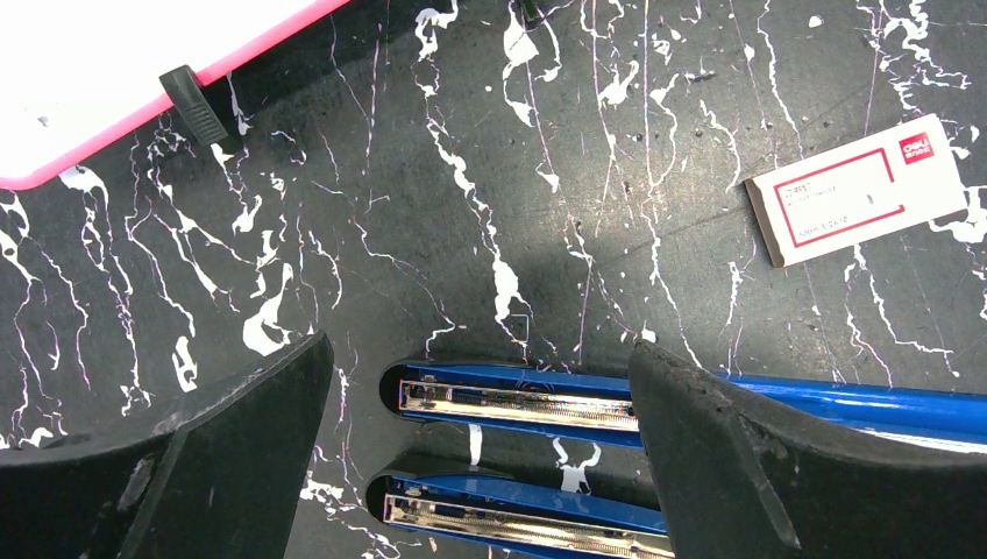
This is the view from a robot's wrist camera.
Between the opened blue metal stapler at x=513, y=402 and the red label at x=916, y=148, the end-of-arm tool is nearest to the opened blue metal stapler.
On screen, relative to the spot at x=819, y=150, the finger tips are lower.
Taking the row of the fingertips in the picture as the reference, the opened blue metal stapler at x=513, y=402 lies below it.
